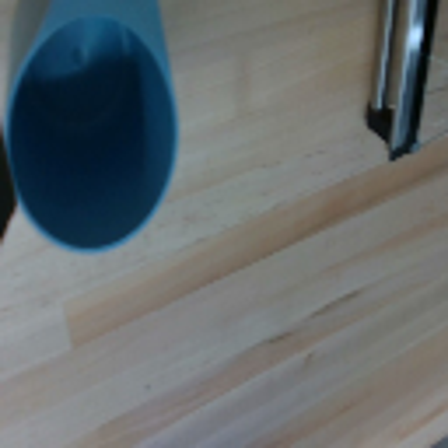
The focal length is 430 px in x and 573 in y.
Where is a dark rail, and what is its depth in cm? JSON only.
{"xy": [404, 75], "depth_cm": 33.6}
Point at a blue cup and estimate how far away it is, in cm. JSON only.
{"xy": [92, 131], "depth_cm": 30.0}
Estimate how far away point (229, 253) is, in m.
0.384
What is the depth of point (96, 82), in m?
0.298
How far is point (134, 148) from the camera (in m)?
0.267
